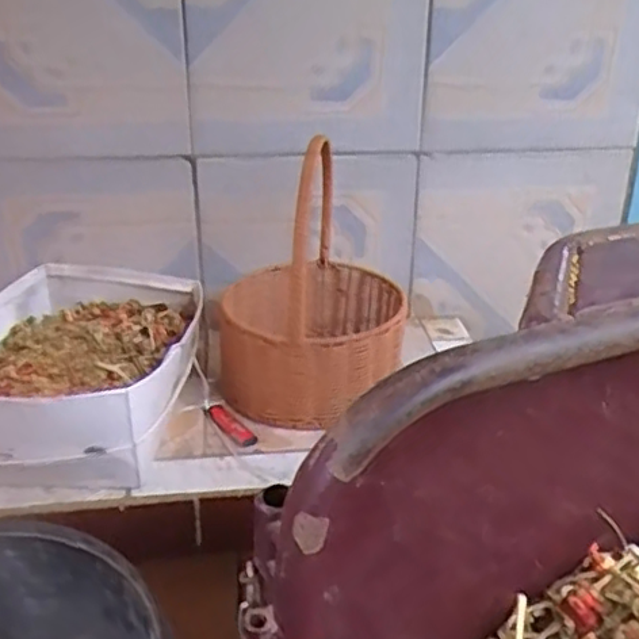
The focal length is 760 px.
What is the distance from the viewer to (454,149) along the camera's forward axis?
3.343 feet

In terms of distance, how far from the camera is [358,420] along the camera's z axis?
0.280 m

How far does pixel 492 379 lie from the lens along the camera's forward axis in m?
0.290

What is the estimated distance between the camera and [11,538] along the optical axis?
603mm

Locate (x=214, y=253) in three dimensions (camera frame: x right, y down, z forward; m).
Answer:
(-0.146, -0.091, 1.050)

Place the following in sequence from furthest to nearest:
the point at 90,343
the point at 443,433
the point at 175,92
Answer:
the point at 175,92
the point at 90,343
the point at 443,433

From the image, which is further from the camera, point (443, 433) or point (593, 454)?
point (593, 454)

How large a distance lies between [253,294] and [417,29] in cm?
38.3

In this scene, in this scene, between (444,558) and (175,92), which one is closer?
(444,558)

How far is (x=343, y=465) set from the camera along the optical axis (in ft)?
0.914

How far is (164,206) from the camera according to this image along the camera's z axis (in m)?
1.029

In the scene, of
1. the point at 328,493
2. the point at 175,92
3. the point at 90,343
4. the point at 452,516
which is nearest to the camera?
the point at 328,493

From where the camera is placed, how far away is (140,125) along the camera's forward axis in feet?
3.152

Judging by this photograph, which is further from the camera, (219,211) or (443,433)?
(219,211)

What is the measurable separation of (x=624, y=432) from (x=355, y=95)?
67.9 centimetres

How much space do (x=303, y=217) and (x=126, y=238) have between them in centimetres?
33.8

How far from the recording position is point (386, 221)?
1.055m

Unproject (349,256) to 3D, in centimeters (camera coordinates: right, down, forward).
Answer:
(4.3, -8.9, 107.2)

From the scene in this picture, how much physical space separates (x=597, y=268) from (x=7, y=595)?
535 mm

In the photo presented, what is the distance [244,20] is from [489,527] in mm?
752

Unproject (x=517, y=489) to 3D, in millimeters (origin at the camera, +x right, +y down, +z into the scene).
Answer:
(93, 79, 357)

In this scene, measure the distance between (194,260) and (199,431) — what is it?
11.31 inches

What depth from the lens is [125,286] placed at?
984 millimetres
